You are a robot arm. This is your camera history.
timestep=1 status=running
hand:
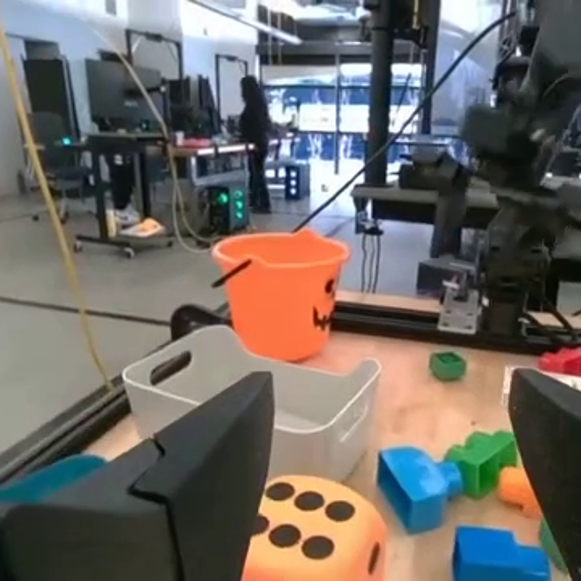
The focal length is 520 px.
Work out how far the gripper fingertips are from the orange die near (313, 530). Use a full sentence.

The orange die near (313, 530) is located 19.5 cm from the end effector's fingertips.

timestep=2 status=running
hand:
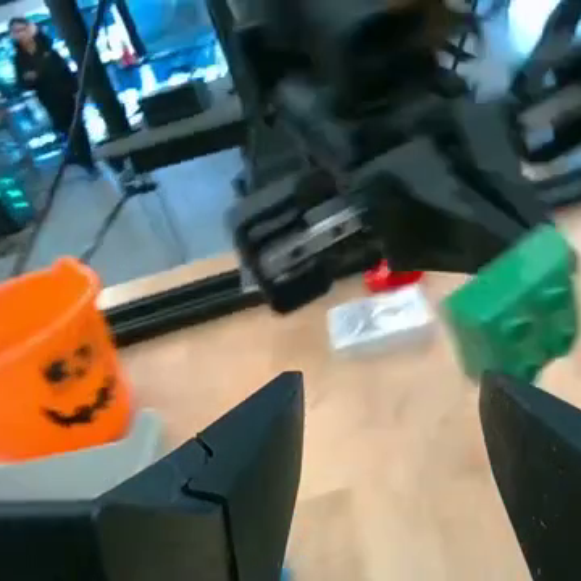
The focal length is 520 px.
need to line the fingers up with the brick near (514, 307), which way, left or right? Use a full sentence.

In this image, the brick near (514, 307) sits on the gripper's right.

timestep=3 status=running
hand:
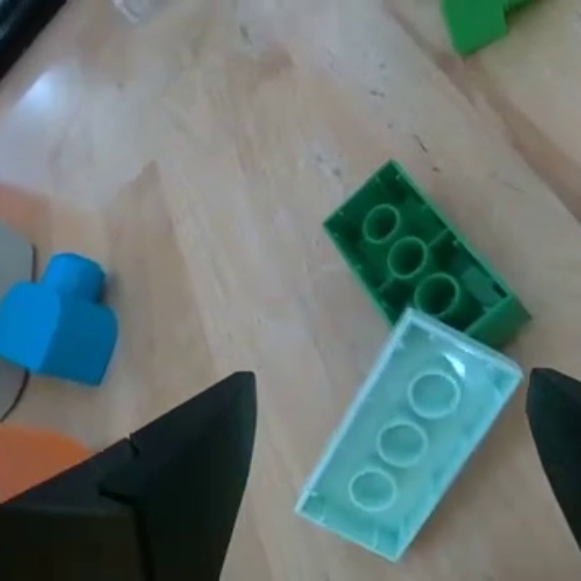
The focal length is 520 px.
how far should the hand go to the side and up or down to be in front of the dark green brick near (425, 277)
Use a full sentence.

Aligning the claw with the dark green brick near (425, 277) in the gripper's frame takes 1.4 cm to the right and 1.0 cm up.

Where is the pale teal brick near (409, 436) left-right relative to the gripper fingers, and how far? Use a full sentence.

Measured left/right from the fingertips, the pale teal brick near (409, 436) sits 0.8 cm to the right.

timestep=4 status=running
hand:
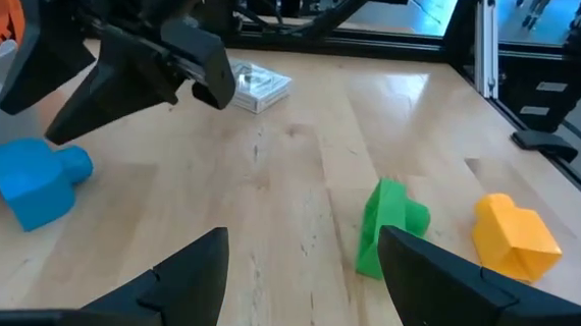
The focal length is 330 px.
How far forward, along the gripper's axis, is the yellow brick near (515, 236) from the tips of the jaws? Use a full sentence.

Only counting the approach direction, the yellow brick near (515, 236) is forward of the fingertip plane by 8.5 cm.

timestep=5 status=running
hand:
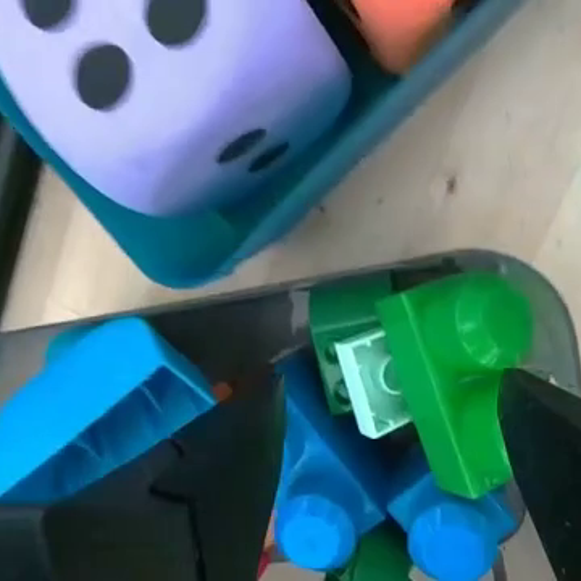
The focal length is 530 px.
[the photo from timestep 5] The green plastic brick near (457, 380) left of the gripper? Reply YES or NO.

NO.

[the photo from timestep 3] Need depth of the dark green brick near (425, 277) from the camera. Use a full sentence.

Looking through the camera, the dark green brick near (425, 277) is about 14.8 cm away.

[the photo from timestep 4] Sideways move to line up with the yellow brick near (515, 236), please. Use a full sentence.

The side-to-side move that centers the gripper on the yellow brick near (515, 236) is 14.3 cm to the right.

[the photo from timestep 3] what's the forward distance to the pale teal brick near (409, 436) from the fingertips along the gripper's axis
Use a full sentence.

The forward distance from the fingertips along the tool axis to the pale teal brick near (409, 436) is 1.8 cm.

